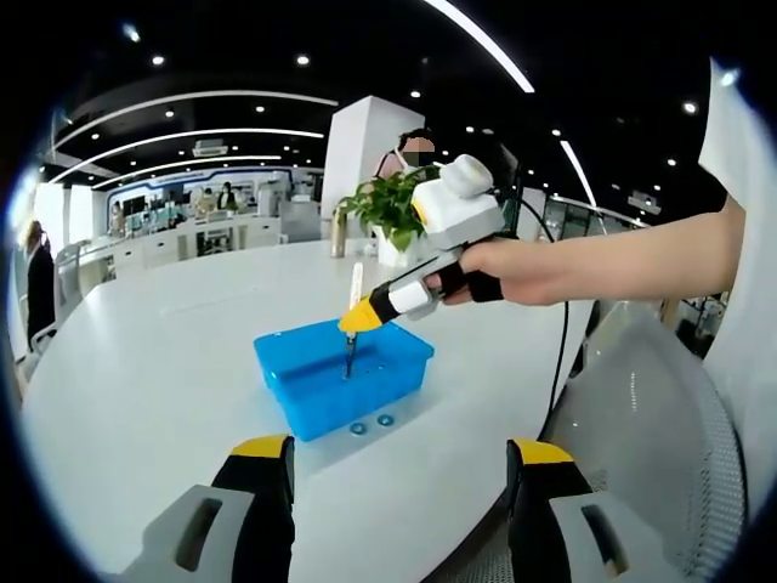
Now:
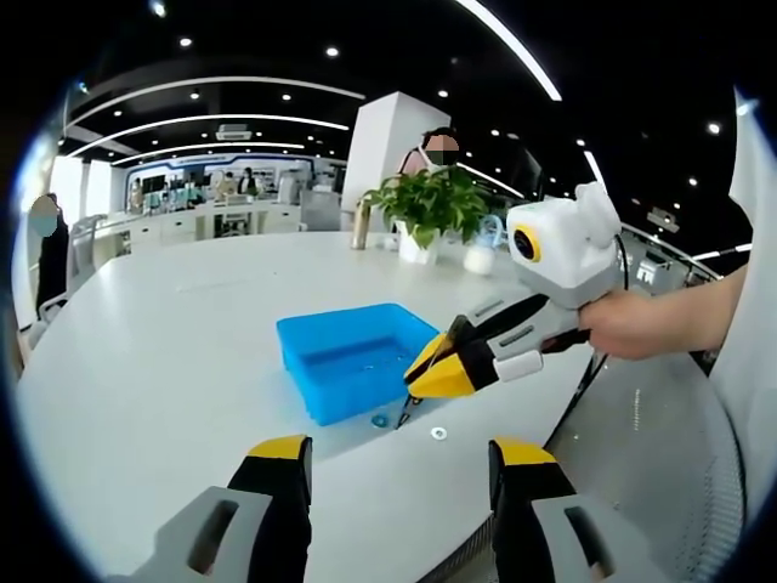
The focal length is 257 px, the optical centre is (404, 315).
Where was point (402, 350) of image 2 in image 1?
[383, 358]
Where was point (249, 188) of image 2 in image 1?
[229, 203]
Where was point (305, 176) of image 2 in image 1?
[283, 187]
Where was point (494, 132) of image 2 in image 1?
[469, 129]
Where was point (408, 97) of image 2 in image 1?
[381, 101]
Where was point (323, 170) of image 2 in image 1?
[301, 179]
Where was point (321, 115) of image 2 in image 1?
[295, 125]
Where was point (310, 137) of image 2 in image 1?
[286, 148]
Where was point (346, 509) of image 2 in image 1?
[334, 522]
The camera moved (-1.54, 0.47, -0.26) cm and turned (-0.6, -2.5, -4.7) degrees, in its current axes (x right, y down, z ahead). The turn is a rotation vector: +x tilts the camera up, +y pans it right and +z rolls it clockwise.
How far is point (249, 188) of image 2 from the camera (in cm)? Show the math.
Same point in image 1: (229, 203)
Lens distortion: too large to triangulate
Depth ≈ 383.2 cm
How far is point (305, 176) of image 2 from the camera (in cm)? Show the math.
Same point in image 1: (283, 187)
Lens distortion: too large to triangulate
Depth ≈ 445.5 cm
